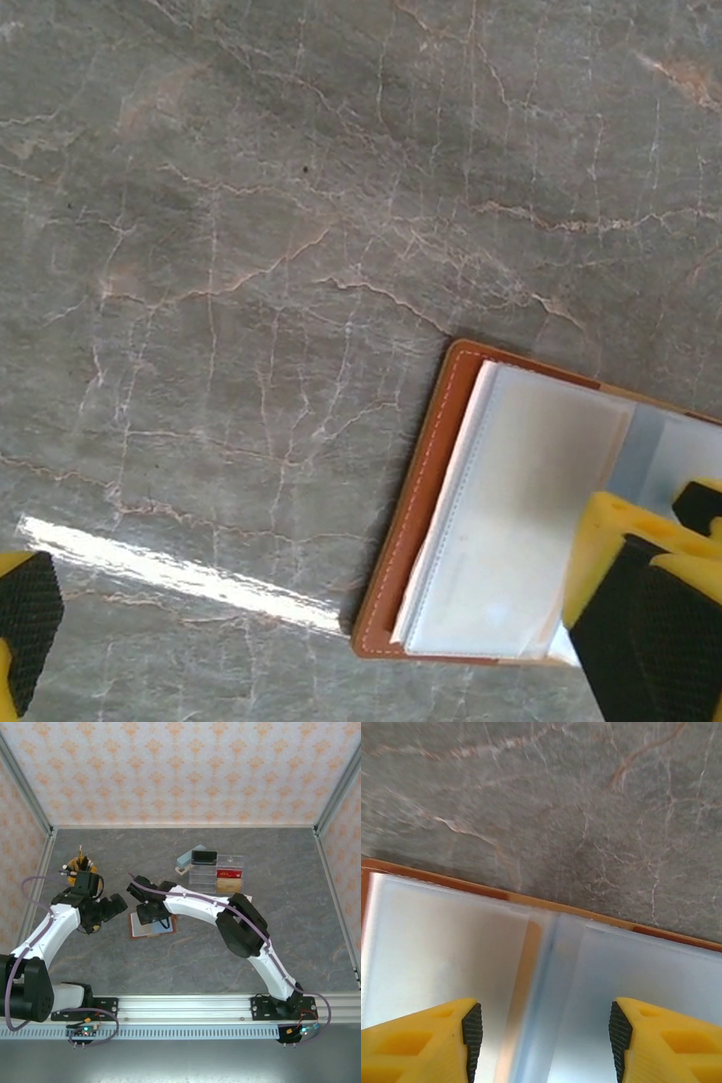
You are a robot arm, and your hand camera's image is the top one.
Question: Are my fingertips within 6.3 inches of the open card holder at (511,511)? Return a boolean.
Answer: true

